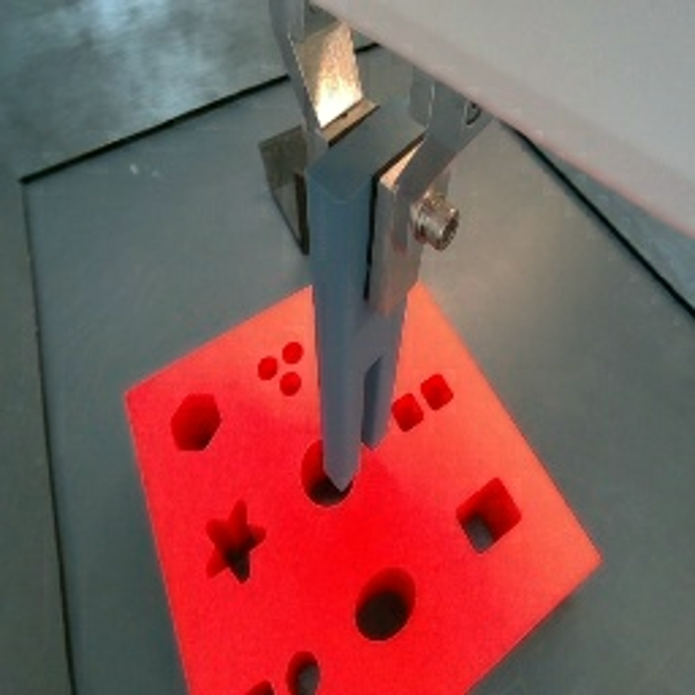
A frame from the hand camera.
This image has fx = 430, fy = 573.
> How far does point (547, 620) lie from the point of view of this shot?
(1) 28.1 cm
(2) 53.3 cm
(1)
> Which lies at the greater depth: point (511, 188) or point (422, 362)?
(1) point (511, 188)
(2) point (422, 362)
(1)
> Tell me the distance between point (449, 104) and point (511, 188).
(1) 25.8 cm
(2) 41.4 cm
(2)
